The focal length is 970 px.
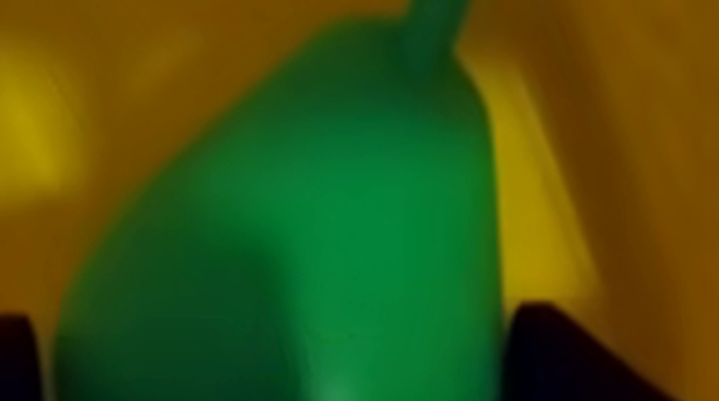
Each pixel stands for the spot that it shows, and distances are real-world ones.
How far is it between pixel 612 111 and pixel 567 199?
24 millimetres

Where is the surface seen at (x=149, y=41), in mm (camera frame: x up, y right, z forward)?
(38, -50, 226)

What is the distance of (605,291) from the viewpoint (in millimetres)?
218

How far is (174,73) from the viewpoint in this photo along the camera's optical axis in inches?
8.95

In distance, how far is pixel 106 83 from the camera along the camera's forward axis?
228mm

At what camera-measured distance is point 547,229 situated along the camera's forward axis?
21.9 cm

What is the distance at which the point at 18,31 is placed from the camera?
22.1 cm

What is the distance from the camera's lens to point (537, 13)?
0.681ft

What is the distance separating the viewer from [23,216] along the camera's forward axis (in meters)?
0.226

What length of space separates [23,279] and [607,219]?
13.8 cm

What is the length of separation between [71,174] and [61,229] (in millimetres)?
14

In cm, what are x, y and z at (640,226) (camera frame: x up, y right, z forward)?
(-0.6, 6.2, 20.9)

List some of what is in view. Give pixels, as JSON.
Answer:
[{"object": "pear", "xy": [284, 334]}]

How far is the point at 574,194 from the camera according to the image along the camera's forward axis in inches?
8.50

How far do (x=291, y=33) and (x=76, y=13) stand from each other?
2.08 inches
